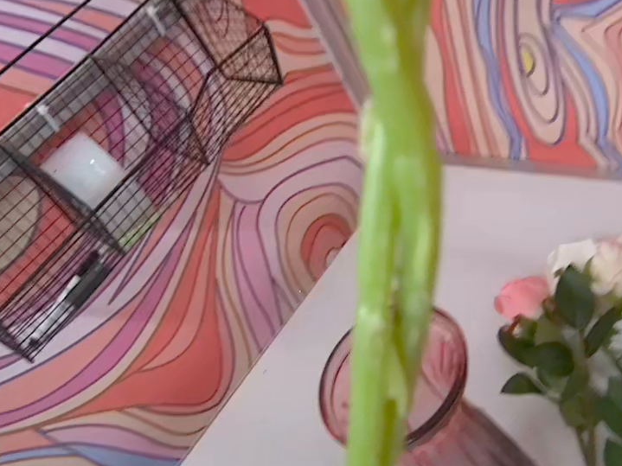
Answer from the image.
Pixel 270,68 — depth, in millimeters? Number only. 630
Work out whether pixel 613,273 or pixel 260,176 is the more distant one. pixel 260,176
What's the spatial distance between pixel 28,0 and pixel 44,66, in millimeters? Number only. 60
Checking: how far is pixel 95,111 from my camera right now, in millimeters? Number only. 642
I need to know: is pixel 28,0 over 350mm from the camera? yep
